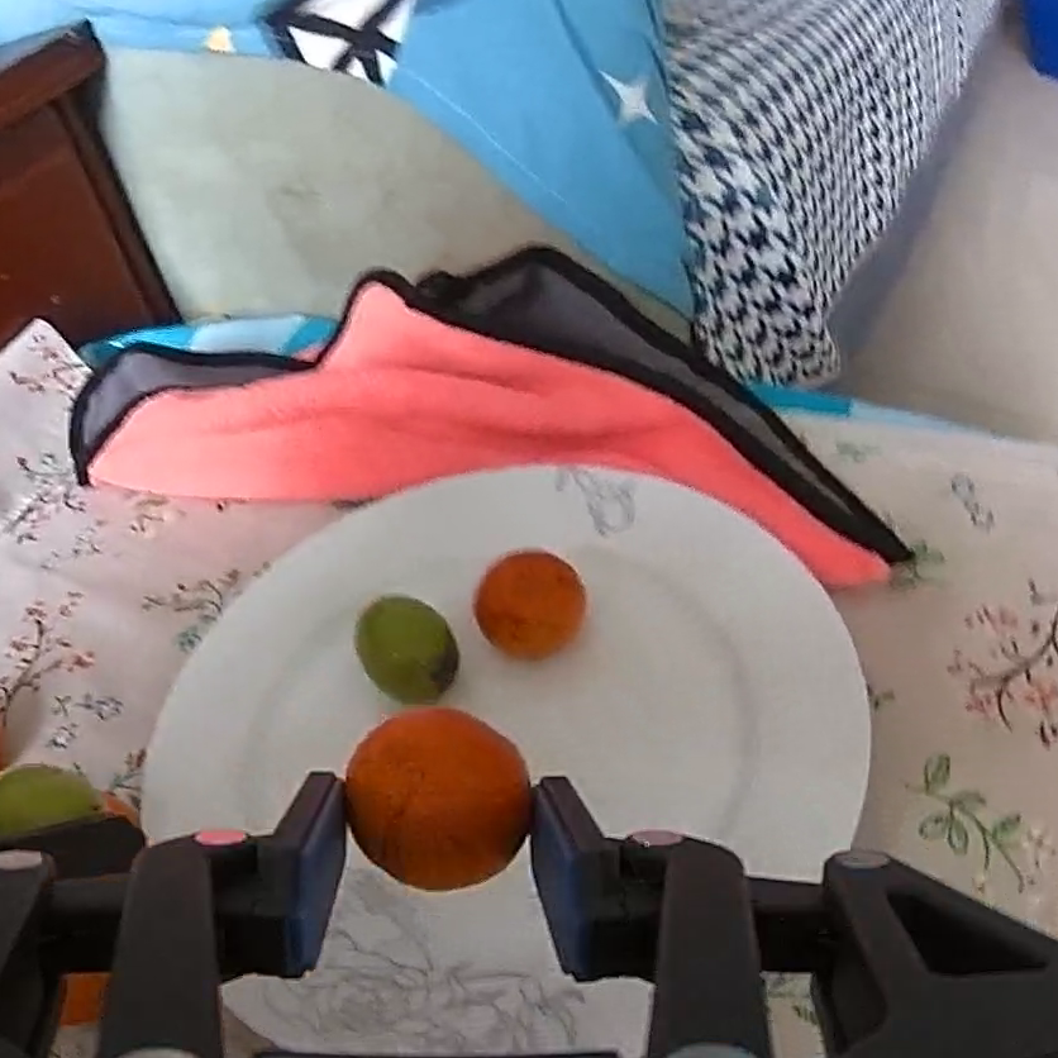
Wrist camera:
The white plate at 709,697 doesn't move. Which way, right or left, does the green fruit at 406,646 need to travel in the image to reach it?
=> right
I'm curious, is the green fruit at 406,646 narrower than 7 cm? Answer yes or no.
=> yes
